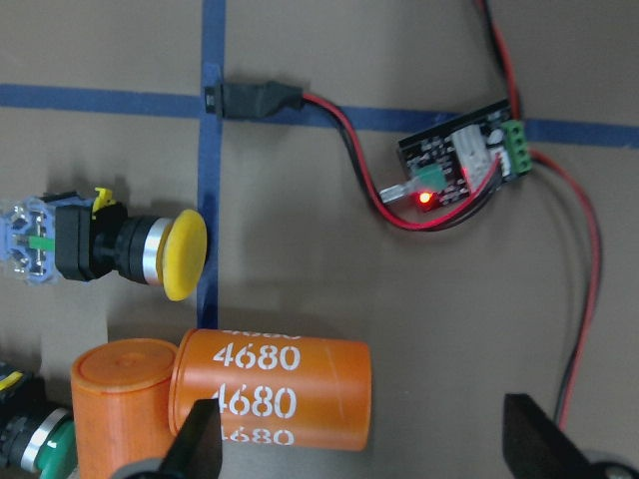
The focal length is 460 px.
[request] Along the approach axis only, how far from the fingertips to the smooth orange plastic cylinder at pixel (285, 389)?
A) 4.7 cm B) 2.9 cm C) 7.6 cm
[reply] B
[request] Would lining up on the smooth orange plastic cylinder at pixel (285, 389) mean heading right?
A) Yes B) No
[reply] B
